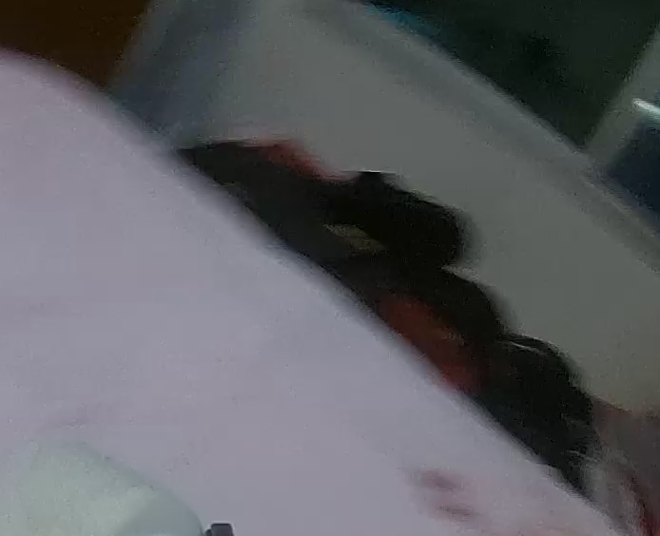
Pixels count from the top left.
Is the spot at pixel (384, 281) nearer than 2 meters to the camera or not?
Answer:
yes
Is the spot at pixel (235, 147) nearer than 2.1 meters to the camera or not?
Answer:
yes
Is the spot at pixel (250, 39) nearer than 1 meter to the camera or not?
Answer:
no
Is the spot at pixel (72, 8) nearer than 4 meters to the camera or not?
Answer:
yes
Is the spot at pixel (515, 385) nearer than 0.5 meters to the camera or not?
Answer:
no
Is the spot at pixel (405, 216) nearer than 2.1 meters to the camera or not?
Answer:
yes
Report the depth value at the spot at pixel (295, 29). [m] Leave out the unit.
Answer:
1.85
